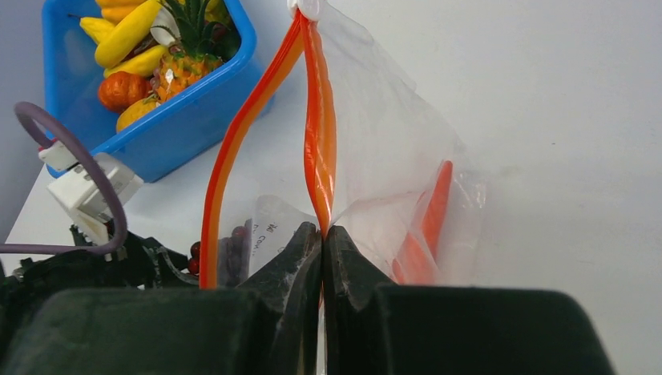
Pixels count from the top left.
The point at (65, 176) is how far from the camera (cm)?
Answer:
24.7 cm
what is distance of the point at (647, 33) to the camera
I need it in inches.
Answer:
14.3 in
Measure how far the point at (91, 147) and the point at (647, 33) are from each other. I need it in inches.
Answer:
27.1 in
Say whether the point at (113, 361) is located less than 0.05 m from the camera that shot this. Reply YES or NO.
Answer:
YES
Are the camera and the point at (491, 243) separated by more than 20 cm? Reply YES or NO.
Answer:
YES
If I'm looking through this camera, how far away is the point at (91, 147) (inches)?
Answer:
18.8 in
